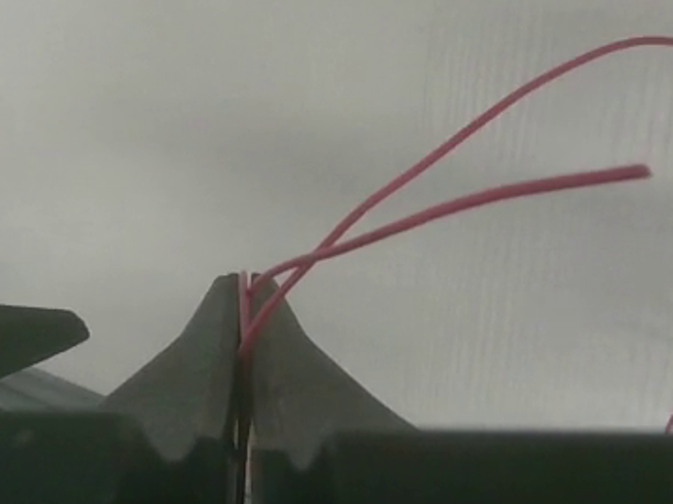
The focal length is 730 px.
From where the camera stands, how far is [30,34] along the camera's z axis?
456mm

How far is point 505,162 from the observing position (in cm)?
31.2

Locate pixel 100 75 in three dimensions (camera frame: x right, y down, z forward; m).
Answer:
(-0.144, -0.107, 0.426)

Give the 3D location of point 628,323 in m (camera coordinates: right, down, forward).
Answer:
(0.111, 0.027, 0.297)

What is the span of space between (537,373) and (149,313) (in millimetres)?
224

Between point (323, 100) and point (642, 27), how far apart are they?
139mm

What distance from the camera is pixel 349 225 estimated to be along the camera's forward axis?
13.86 inches

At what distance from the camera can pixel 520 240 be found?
1.029 ft

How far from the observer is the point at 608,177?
0.293 m

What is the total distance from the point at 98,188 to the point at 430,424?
241 millimetres

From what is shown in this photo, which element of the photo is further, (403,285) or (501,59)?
(403,285)

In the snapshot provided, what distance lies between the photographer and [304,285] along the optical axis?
370 millimetres

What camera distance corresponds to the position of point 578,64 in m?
0.293

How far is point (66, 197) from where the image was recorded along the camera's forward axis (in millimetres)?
455

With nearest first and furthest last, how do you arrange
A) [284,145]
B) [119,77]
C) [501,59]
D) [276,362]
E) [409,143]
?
1. [276,362]
2. [501,59]
3. [409,143]
4. [284,145]
5. [119,77]

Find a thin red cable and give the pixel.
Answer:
(493,197)

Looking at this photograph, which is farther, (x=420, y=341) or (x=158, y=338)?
(x=158, y=338)

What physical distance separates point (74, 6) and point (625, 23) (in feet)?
1.037
